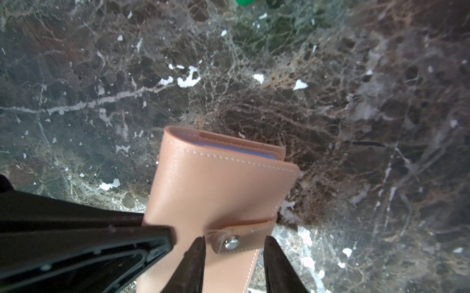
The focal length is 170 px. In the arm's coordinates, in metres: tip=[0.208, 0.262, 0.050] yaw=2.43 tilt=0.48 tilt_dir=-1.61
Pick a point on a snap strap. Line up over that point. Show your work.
Snap strap: pixel (242, 240)
Going straight down, the gripper lands at: (233, 244)
Error right in the picture ≈ 0.006 m
Error up in the picture ≈ 0.004 m
Picture right, in the arm's axes = (cos(yaw), sin(yaw)) = (cos(2.43), sin(2.43)) = (-0.757, 0.653)
Picture up, in the arm's axes = (-sin(yaw), cos(yaw)) = (-0.653, -0.757)
Move = error right × picture right + error up × picture up = 0.006 × (-0.757, 0.653) + 0.004 × (-0.653, -0.757) = (-0.007, 0.001) m
Target = tip + move = (0.208, 0.262) + (-0.007, 0.001) = (0.201, 0.263) m
Length of the move = √((-0.007)² + 0.001²) = 0.007 m
Lined up to begin with (within 0.02 m)? 0.007 < 0.02, so yes
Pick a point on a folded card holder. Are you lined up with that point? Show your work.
Folded card holder: pixel (218, 182)
Going straight down, the gripper lands at: (233, 244)
Error right in the picture ≈ -0.005 m
Error up in the picture ≈ 0.037 m
Picture right, in the arm's axes = (cos(yaw), sin(yaw)) = (cos(2.43), sin(2.43)) = (-0.757, 0.653)
Picture up, in the arm's axes = (-sin(yaw), cos(yaw)) = (-0.653, -0.757)
Move = error right × picture right + error up × picture up = -0.005 × (-0.757, 0.653) + 0.037 × (-0.653, -0.757) = (-0.020, -0.031) m
Target = tip + move = (0.208, 0.262) + (-0.020, -0.031) = (0.188, 0.231) m
Length of the move = √((-0.020)² + (-0.031)²) = 0.037 m
Lined up (within 0.02 m)? 0.037 ≥ 0.02, so no
